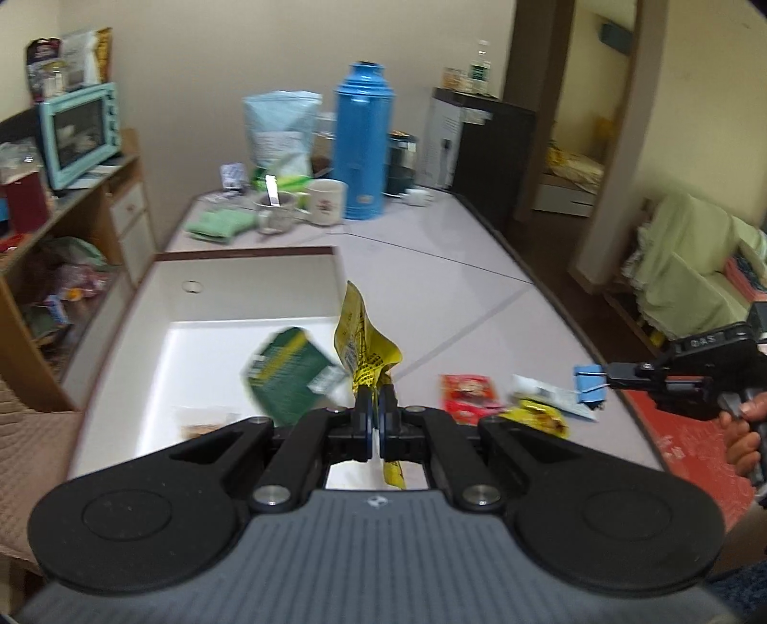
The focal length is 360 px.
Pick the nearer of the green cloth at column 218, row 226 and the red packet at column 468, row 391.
the red packet

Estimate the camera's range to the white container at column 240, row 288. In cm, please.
46 centimetres

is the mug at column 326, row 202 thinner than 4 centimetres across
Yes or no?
no

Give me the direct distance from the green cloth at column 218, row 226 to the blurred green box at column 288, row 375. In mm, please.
438 millimetres

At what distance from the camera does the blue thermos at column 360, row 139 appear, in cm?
69 centimetres

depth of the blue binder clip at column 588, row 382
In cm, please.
27 centimetres

